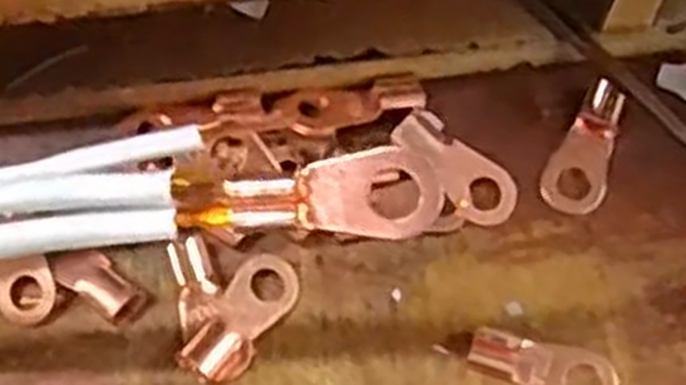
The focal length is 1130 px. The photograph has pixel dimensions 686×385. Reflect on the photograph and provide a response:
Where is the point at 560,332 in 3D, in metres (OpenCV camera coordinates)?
(0.063, 0.040, 0.326)

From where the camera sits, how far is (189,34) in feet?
1.12

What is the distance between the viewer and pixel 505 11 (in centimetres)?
33.9

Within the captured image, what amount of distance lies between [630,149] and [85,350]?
0.567 feet

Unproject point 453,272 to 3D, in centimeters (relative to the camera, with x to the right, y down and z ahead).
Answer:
(3.2, 2.4, 33.3)

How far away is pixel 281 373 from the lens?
0.32 m

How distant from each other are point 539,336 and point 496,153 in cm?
5.7

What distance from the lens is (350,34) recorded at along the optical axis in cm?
33.9

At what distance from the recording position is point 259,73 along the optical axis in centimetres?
34.1

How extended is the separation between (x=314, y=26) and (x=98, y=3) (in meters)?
0.08

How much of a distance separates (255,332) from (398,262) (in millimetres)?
47

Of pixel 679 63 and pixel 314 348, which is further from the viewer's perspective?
pixel 679 63

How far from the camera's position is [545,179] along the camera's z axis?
0.34 meters

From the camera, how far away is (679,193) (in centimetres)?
33.8

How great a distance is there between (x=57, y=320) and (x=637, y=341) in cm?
16.8

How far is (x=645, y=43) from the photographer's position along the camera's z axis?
1.143ft

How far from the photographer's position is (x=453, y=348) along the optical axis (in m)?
0.33

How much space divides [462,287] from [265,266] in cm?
5.8

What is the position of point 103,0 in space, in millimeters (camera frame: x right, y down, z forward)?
(-61, -49, 286)

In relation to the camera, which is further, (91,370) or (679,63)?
(679,63)
